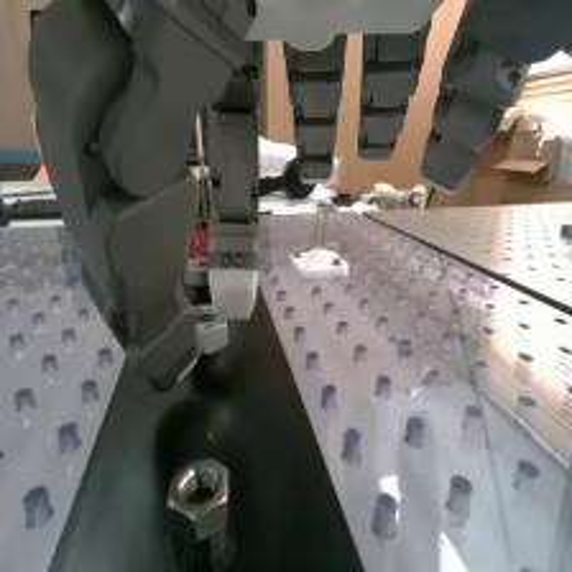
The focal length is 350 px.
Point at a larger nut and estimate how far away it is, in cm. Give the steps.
Location: (200, 494)
Edge pixels: (167, 500), (228, 500)
Size in pixels = 228 - 167 = 61 px
Physical size ≈ 1.3 cm
Depth = focal length × physical size / size in pixels = 350 × 1.3 / 61 = 7.5 cm
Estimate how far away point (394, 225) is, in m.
0.429
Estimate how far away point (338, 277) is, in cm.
26.4
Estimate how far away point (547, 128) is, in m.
2.661
